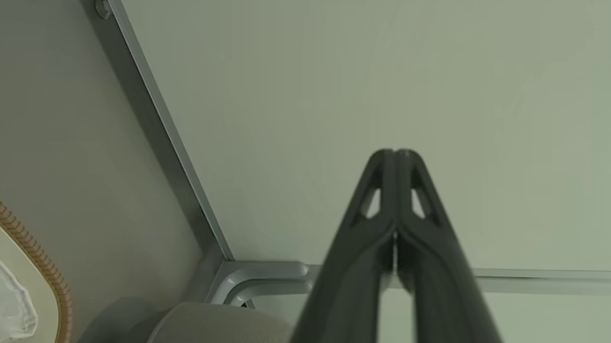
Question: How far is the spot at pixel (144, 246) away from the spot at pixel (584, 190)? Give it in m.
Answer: 0.765

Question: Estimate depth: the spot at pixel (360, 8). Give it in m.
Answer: 0.552

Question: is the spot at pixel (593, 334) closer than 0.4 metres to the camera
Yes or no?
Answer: No.

